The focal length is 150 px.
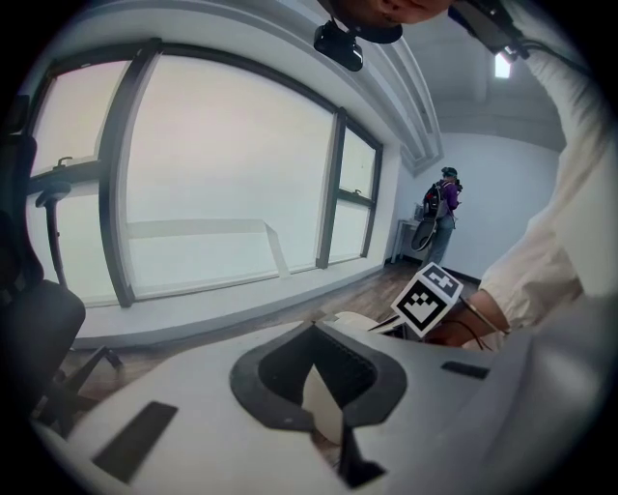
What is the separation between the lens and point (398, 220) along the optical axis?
208.3 cm

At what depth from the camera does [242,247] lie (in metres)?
1.028

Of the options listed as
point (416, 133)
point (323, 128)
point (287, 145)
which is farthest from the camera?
point (416, 133)

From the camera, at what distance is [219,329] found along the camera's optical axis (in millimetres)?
703

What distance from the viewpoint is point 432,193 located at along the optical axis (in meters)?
1.468

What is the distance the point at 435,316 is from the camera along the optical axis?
0.453 feet

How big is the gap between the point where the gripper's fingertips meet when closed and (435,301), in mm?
157

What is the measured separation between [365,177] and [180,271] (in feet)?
7.143

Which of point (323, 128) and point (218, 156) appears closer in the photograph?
point (218, 156)

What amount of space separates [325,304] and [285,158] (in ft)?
3.951

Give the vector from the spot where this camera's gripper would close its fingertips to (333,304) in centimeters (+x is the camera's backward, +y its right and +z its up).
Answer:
(-98.2, 18.3, -39.3)

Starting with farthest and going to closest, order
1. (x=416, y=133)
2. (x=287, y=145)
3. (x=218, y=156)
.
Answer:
1. (x=416, y=133)
2. (x=287, y=145)
3. (x=218, y=156)

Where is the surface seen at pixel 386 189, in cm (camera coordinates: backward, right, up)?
(-181.9, 108.5, 80.7)

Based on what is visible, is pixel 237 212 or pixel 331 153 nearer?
pixel 237 212

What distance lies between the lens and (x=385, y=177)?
180.9 centimetres

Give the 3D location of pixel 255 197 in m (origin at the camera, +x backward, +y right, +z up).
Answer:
(-0.995, -0.394, 0.364)

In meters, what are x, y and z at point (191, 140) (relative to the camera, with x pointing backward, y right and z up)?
(-0.615, -0.713, 0.649)

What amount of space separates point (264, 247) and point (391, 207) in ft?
5.631

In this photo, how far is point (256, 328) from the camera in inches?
30.47

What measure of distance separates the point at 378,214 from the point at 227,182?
1.901m

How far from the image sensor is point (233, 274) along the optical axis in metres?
1.021

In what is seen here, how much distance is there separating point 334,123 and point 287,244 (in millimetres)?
1327

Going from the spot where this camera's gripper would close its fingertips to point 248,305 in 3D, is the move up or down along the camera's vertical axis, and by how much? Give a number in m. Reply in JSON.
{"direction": "down", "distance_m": 0.311}

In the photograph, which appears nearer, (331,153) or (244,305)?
(244,305)

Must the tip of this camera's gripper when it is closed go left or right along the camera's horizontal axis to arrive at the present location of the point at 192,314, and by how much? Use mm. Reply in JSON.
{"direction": "left", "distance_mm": 666}

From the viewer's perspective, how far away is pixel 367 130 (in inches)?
57.77

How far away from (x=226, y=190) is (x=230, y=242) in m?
0.354
